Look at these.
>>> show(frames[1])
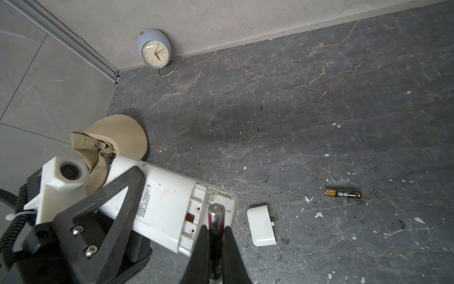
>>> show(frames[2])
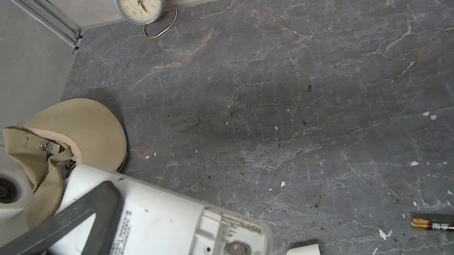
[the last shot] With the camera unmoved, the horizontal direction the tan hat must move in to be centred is right.
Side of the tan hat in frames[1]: left.
